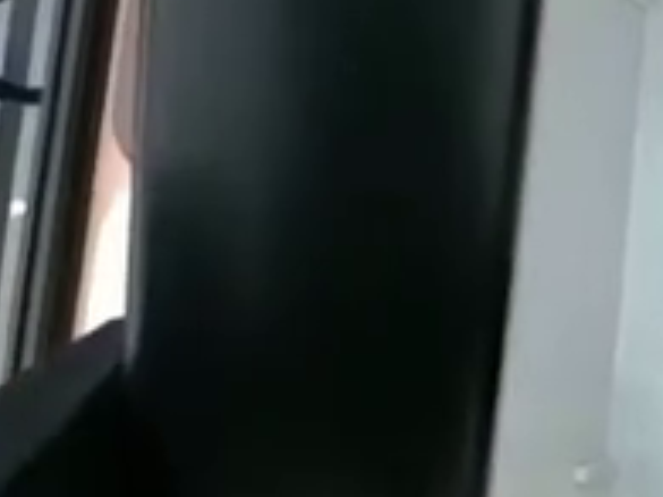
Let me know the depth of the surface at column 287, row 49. 7.7 centimetres.
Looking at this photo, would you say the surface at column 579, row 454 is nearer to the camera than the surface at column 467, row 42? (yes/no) No.
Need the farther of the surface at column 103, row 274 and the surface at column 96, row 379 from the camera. The surface at column 103, row 274.
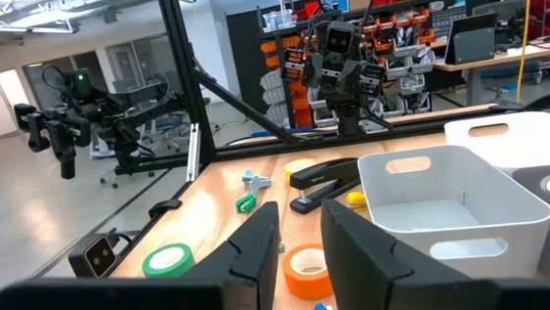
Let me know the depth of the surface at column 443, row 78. 331.2 centimetres.
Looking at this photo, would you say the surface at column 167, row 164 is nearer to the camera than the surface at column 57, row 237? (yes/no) Yes.
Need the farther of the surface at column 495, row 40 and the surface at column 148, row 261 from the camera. The surface at column 495, row 40.
